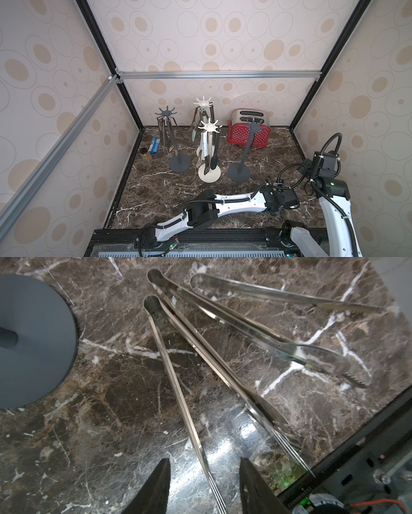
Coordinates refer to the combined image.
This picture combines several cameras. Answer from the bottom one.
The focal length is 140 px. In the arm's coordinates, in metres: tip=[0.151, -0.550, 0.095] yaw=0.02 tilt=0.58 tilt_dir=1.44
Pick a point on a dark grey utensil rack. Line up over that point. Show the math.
Dark grey utensil rack: at (33, 346)
Going straight down, the gripper lands at: (198, 437)
Error right in the image: about -0.183 m
Error up in the image: about 0.099 m
Image right, in the arm's axes = (cos(yaw), sin(yaw)) = (cos(0.02), sin(0.02)) = (1.000, 0.020)
Image up, in the arm's axes = (-sin(yaw), cos(yaw)) = (-0.020, 1.000)
Move = error right * image right + error up * image up = -0.183 * (1.000, 0.020) + 0.099 * (-0.020, 1.000) = (-0.185, 0.095) m
New position = tip + move = (0.151, -0.550) + (-0.185, 0.095) = (-0.034, -0.455) m
Distance to move = sqrt((-0.185)^2 + 0.095^2) = 0.208 m
Already lined up (within 0.02 m)? 0.208 >= 0.02, so no
